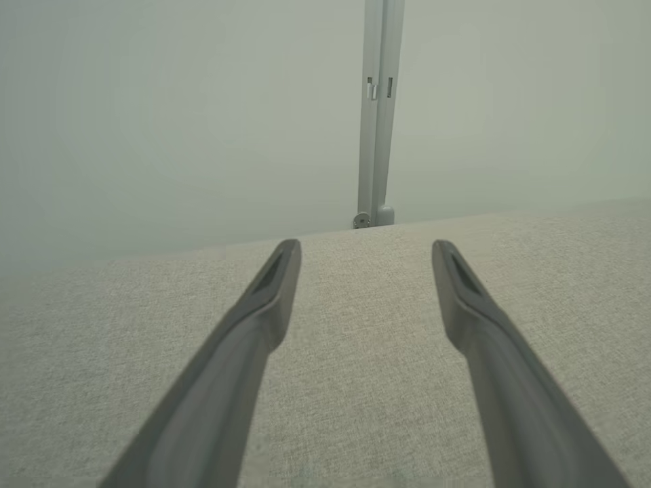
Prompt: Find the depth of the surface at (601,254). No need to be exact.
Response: 13 in.

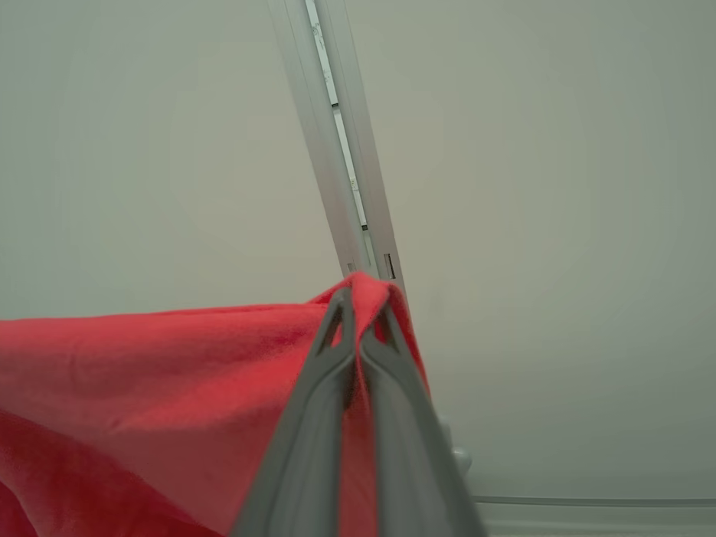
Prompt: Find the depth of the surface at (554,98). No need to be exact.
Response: 15 in.

